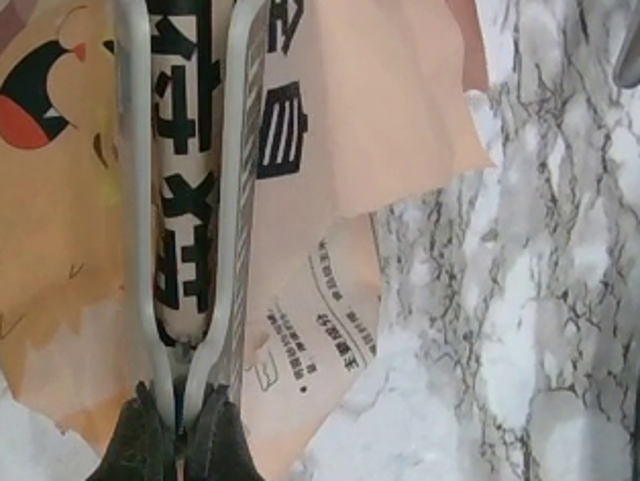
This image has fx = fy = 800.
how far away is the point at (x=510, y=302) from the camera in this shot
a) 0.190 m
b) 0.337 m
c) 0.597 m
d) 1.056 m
b
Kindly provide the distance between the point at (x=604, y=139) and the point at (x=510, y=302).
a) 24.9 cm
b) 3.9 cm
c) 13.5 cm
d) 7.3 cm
d
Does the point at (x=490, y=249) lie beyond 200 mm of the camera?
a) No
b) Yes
b
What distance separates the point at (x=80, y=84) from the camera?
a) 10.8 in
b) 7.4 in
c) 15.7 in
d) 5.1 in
b
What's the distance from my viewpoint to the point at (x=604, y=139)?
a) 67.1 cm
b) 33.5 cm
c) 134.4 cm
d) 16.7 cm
b
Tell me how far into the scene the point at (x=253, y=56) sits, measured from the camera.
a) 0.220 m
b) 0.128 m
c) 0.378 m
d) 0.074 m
b
